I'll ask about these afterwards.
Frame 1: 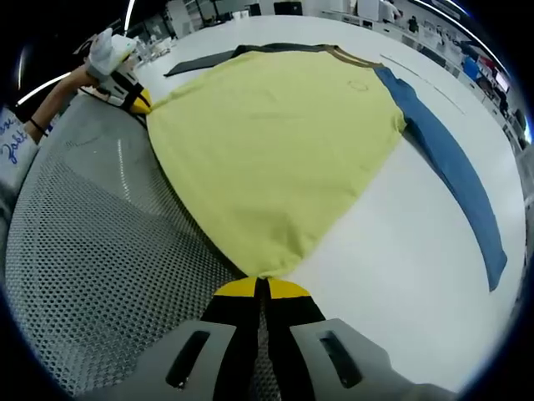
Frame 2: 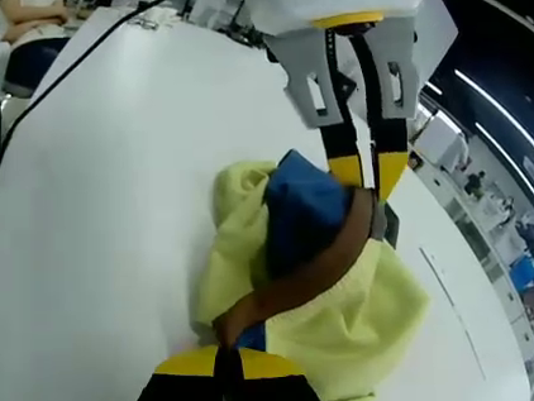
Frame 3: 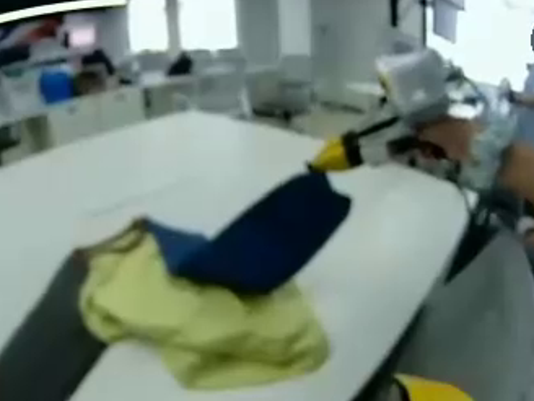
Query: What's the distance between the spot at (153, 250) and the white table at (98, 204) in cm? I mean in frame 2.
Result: 5.6
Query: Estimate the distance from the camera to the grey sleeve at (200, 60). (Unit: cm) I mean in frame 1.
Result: 36.0
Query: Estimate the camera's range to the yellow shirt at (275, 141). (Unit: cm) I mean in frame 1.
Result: 17.2
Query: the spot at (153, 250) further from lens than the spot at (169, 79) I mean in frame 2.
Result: no
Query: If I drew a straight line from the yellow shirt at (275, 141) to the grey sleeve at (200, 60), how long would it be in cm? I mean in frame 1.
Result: 43.5
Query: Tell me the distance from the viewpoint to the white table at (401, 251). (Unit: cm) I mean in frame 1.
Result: 11.0
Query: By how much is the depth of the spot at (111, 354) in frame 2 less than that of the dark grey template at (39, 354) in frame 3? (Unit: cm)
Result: 21.0
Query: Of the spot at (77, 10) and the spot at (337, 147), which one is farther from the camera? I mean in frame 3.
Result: spot at (77, 10)
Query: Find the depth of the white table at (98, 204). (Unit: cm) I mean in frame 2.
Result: 16.7
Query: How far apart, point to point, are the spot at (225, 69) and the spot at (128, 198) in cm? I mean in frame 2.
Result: 58.7
